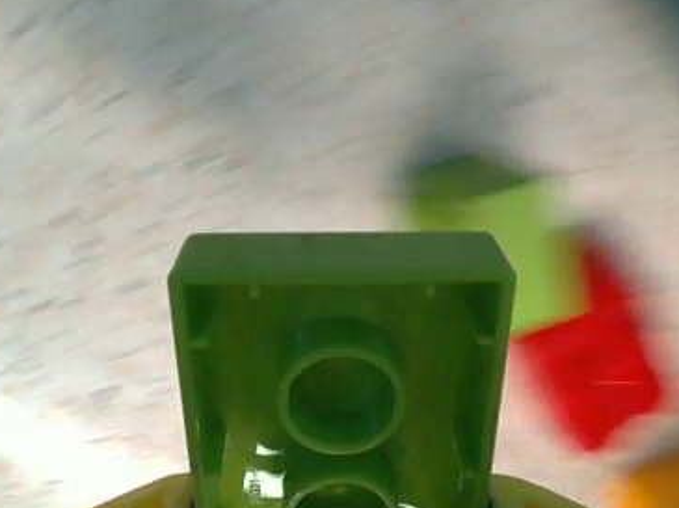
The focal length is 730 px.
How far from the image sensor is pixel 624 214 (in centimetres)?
18.7

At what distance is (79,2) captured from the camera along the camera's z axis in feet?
0.46

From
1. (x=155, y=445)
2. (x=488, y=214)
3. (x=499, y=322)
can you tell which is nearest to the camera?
(x=499, y=322)

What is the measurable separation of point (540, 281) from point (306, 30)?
0.07 m

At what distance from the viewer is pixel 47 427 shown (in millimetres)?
163

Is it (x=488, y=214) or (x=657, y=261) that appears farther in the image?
(x=657, y=261)

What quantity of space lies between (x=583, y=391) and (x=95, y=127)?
0.13 metres

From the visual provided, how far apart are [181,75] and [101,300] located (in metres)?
0.05

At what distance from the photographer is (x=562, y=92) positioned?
6.79 inches

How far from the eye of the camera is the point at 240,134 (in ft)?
0.51

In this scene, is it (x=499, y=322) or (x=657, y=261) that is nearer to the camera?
(x=499, y=322)

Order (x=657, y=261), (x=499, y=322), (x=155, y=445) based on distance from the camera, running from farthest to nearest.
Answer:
(x=657, y=261) → (x=155, y=445) → (x=499, y=322)

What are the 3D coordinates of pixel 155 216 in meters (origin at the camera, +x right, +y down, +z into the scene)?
(-0.040, -0.008, 0.156)

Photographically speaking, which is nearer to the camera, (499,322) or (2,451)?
(499,322)

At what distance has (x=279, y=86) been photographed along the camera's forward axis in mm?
155

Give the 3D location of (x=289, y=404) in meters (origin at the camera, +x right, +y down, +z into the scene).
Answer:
(-0.005, 0.015, 0.073)

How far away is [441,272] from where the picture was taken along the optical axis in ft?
0.23

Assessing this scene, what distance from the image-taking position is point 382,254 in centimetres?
7.3

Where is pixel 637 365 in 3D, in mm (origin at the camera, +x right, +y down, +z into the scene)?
(73, 27, 178)

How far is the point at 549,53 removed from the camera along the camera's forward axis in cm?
16.9

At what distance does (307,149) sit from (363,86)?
19mm

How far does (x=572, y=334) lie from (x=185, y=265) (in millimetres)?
125

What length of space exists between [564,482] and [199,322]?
0.549 ft
